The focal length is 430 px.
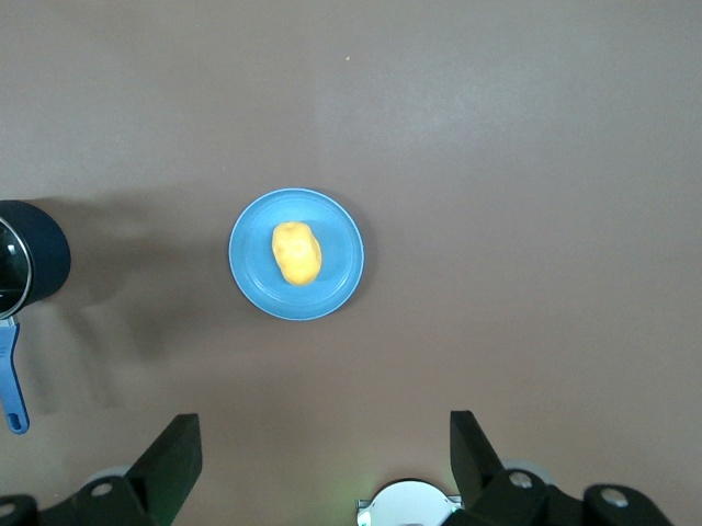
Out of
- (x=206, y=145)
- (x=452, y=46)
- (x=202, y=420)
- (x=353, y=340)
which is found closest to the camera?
(x=452, y=46)

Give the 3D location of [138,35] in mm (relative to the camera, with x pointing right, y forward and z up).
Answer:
(-293, 574, 313)

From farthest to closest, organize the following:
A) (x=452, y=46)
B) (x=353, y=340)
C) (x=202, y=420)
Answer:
(x=202, y=420) > (x=353, y=340) > (x=452, y=46)

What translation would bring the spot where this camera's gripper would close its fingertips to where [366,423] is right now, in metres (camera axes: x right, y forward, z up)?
(0.033, 0.536, -0.203)

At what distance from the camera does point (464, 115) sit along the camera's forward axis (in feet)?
1.903

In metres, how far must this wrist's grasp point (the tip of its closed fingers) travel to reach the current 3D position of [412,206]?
0.481

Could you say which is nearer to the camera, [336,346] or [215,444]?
[336,346]

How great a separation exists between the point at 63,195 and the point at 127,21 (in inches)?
10.57

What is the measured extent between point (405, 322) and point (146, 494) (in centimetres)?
55.9

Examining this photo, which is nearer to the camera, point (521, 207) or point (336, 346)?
point (521, 207)

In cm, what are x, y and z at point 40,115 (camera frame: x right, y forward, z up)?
(-45.1, 60.5, 21.5)

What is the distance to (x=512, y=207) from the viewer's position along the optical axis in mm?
606

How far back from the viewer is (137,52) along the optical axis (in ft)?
1.898

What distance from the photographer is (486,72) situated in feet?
1.857

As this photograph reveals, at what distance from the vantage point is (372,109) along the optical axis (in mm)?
583

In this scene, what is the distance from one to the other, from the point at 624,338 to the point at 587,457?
216 millimetres

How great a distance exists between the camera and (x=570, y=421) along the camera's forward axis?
0.683m

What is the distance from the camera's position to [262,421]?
0.707 meters

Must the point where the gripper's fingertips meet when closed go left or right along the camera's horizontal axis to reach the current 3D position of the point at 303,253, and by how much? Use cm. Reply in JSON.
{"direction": "left", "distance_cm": 5.7}

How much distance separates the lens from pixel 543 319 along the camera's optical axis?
0.644 meters

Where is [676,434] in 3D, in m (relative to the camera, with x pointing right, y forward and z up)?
(0.521, 0.680, -0.275)

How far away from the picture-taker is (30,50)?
0.585 metres

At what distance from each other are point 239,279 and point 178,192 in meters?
0.157

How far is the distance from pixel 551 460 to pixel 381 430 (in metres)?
0.289

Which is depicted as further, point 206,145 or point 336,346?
point 336,346

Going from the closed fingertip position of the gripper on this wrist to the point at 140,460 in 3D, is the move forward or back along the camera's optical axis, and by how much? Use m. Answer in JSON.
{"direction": "back", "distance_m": 0.047}

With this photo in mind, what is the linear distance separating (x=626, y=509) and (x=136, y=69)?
0.692m
